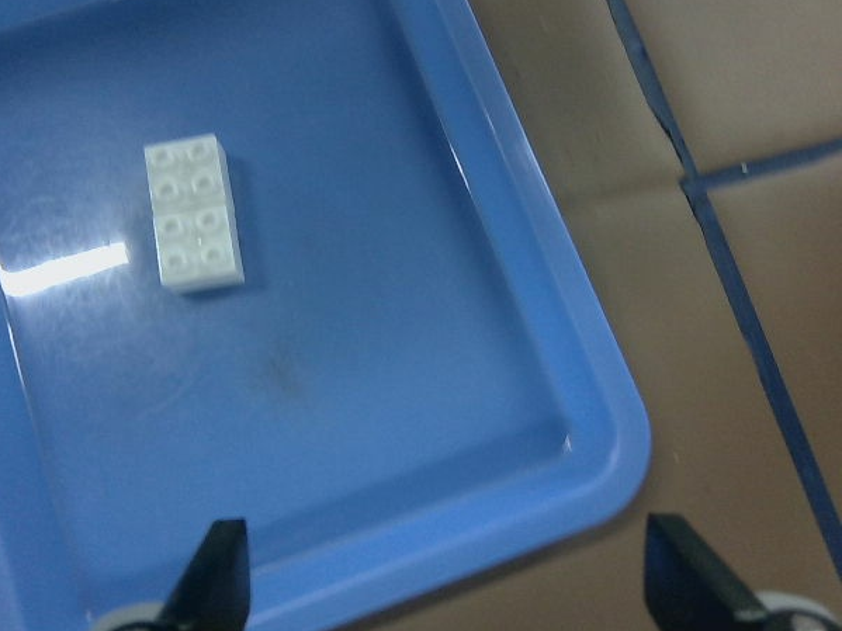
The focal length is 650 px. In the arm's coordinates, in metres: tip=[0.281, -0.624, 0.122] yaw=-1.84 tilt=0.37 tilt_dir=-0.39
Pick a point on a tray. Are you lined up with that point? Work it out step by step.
Tray: pixel (409, 398)
Going straight down, the gripper lands at: (411, 506)
Error right in the picture ≈ 0.000 m
Error up in the picture ≈ 0.046 m
Picture right, in the arm's axes = (cos(yaw), sin(yaw)) = (cos(-1.84), sin(-1.84)) = (-0.266, -0.964)
Picture up, in the arm's axes = (-sin(yaw), cos(yaw)) = (0.964, -0.266)
Move = error right * picture right + error up * picture up = 0.000 * (-0.266, -0.964) + 0.046 * (0.964, -0.266) = (0.044, -0.012) m
New position = tip + move = (0.281, -0.624) + (0.044, -0.012) = (0.325, -0.636) m
Distance to move = sqrt(0.044^2 + (-0.012)^2) = 0.046 m
Lined up (within 0.02 m)? 0.046 >= 0.02, so no
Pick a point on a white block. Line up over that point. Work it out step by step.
White block: pixel (197, 239)
Going straight down, the gripper lands at: (411, 506)
Error right in the picture ≈ -0.091 m
Error up in the picture ≈ 0.112 m
Picture right, in the arm's axes = (cos(yaw), sin(yaw)) = (cos(-1.84), sin(-1.84)) = (-0.266, -0.964)
Picture up, in the arm's axes = (-sin(yaw), cos(yaw)) = (0.964, -0.266)
Move = error right * picture right + error up * picture up = -0.091 * (-0.266, -0.964) + 0.112 * (0.964, -0.266) = (0.132, 0.058) m
New position = tip + move = (0.281, -0.624) + (0.132, 0.058) = (0.413, -0.566) m
Distance to move = sqrt(0.132^2 + 0.058^2) = 0.144 m
Already lined up (within 0.02 m)? 0.144 >= 0.02, so no
